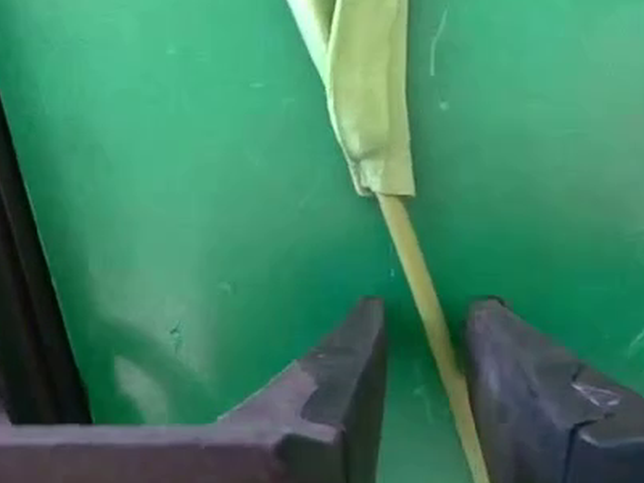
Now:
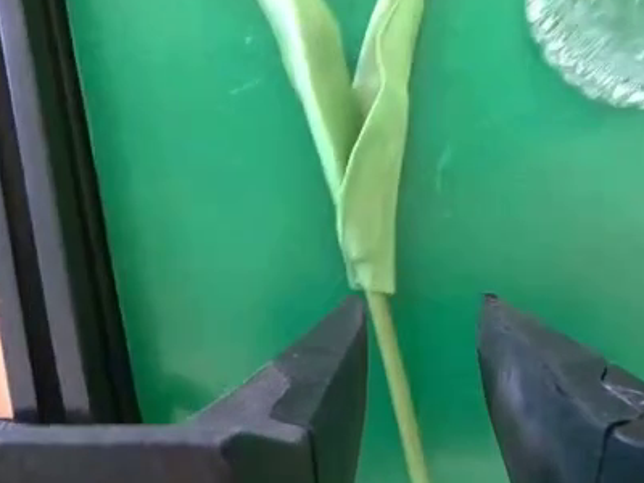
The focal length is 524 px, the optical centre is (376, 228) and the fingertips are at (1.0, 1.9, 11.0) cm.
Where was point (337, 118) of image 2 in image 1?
out of view
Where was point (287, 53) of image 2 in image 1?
out of view
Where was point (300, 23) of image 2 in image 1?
out of view
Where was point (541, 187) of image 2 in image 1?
[575, 63]
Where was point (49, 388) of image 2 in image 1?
out of view
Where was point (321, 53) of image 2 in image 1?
out of view
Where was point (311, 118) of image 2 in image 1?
out of view
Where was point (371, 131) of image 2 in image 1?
out of view
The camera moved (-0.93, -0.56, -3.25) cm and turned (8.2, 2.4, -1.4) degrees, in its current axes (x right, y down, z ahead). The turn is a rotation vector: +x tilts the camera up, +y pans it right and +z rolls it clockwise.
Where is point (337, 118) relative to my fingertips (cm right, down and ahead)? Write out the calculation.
Match in image 1: out of view, so can't triangulate
Estimated depth ≈ 12.7 cm
Right of the camera = (x − centre x) × depth / focal length = (337 − 376) × 12.7 / 524 = -0.9 cm
Down from the camera = (y − centre y) × depth / focal length = (118 − 228) × 12.7 / 524 = -2.7 cm
Offset = (right, down, depth) − fingertips = (-0.9, -2.7, 12.7) − (1.0, 1.9, 11.0) = (-1.9, -4.6, 1.7) cm
Between the fingers? no
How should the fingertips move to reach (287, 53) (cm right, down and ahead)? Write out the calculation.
Match in image 1: out of view, so can't triangulate
Estimated depth ≈ 12.9 cm
Right of the camera = (x − centre x) × depth / focal length = (287 − 376) × 12.9 / 524 = -2.2 cm
Down from the camera = (y − centre y) × depth / focal length = (53 − 228) × 12.9 / 524 = -4.3 cm
Offset = (right, down, depth) − fingertips = (-2.2, -4.3, 12.9) − (1.0, 1.9, 11.0) = (-3.2, -6.2, 1.9) cm
Between the fingers? no
